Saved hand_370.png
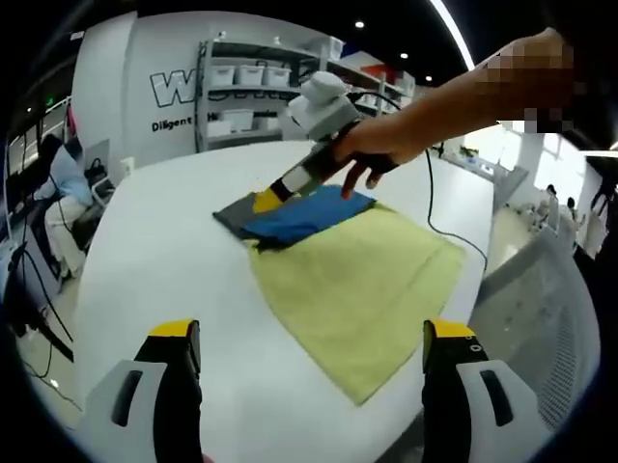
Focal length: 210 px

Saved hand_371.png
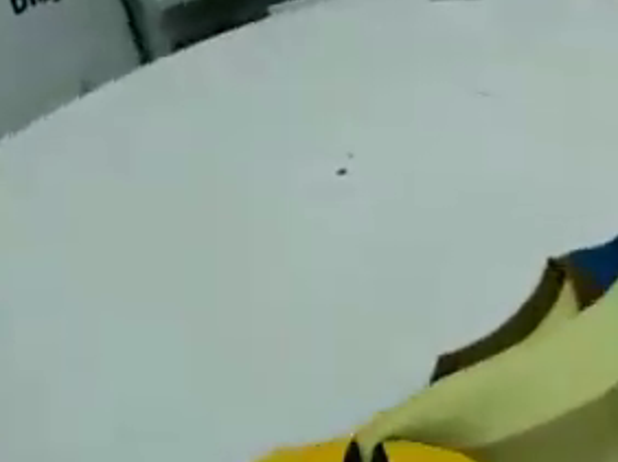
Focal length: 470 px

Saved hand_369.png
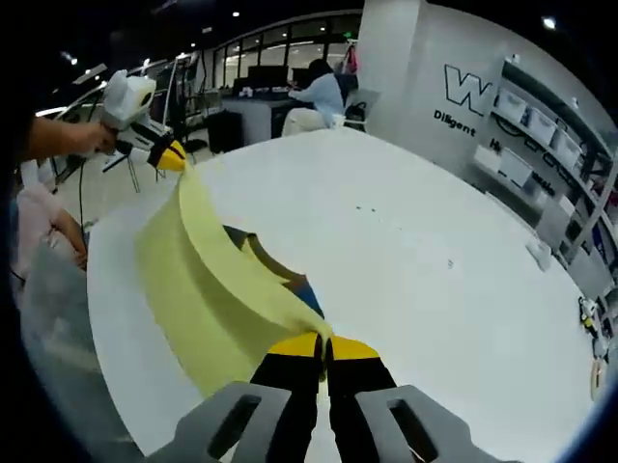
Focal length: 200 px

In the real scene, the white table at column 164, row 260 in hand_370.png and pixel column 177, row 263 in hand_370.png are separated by 0.027 metres, point to point.
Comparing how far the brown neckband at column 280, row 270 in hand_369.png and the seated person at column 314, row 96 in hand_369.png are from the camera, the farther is the seated person.
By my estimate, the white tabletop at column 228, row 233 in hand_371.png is 0.405 metres from the camera.
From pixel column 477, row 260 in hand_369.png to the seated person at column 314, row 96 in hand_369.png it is 1.949 metres.
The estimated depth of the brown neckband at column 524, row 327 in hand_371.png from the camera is 0.274 metres.
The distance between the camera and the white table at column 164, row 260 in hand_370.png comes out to 0.252 metres.
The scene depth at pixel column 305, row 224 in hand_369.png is 0.372 metres.
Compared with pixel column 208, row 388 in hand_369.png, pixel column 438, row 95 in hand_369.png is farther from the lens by 1.405 metres.
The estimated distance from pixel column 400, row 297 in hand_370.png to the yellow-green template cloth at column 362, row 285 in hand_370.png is 0.054 metres.
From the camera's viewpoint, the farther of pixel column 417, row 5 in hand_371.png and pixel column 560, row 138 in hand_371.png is pixel column 417, row 5 in hand_371.png.
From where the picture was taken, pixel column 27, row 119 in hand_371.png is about 2.067 metres away.
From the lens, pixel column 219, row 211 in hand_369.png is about 0.374 metres away.
